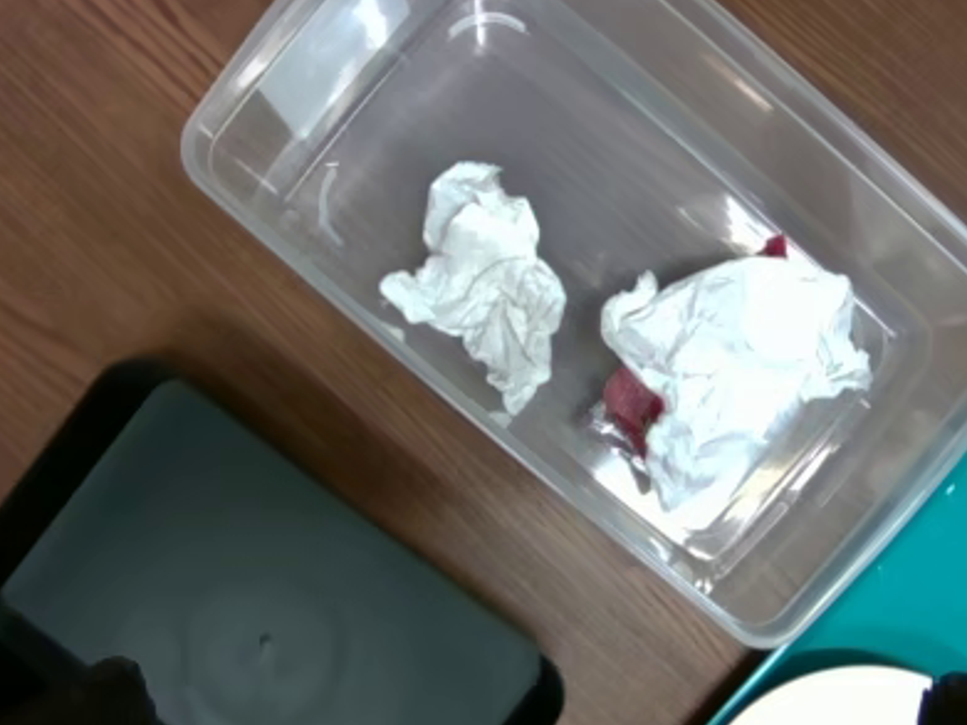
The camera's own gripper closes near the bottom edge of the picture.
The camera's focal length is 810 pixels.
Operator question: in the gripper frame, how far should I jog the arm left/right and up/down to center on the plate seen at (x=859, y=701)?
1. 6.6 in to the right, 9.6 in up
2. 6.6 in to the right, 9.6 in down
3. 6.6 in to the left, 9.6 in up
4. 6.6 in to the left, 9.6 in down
2. 6.6 in to the right, 9.6 in down
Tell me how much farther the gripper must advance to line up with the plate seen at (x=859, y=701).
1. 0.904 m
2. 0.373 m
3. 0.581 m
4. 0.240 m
4. 0.240 m
